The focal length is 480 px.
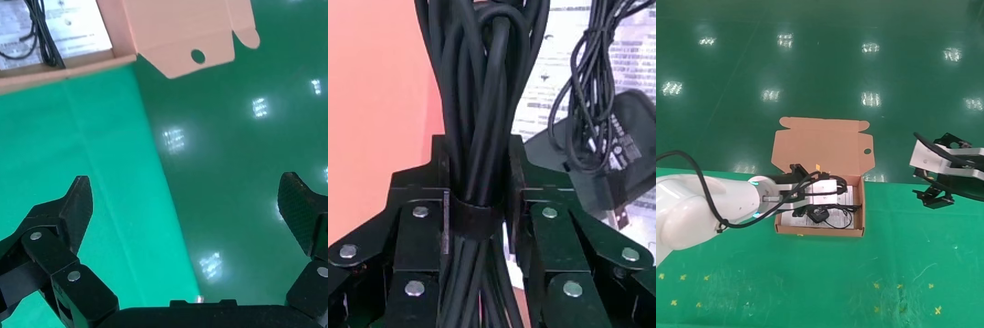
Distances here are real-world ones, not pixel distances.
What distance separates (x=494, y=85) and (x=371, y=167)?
9.51 inches

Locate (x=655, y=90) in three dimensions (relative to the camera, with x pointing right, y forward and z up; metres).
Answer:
(0.087, 0.266, 0.040)

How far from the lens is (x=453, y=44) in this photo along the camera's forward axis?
0.449 ft

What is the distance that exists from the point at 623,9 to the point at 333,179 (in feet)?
0.830

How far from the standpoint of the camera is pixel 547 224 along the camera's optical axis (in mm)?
119

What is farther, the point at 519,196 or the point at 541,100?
the point at 541,100

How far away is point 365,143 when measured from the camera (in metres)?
0.363

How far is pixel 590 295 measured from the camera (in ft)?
0.315

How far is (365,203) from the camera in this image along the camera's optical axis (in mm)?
364

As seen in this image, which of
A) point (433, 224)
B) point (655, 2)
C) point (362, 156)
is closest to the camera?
point (433, 224)

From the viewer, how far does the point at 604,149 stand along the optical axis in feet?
0.887

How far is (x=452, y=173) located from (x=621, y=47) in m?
0.164

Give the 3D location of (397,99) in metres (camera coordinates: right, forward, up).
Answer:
(-0.069, 0.345, 0.048)

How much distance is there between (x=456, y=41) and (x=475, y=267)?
71 millimetres

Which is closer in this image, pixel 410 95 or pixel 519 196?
pixel 519 196

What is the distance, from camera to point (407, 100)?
1.113 ft

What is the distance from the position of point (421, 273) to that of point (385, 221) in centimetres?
2.6

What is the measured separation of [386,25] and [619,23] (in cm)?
17.1

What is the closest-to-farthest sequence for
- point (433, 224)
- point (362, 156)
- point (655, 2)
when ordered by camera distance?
point (433, 224), point (655, 2), point (362, 156)

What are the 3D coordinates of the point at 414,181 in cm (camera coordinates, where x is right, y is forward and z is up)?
(-2.3, 14.1, -0.5)

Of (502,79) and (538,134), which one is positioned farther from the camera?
(538,134)

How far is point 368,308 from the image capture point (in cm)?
11.0

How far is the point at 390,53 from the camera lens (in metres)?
0.348
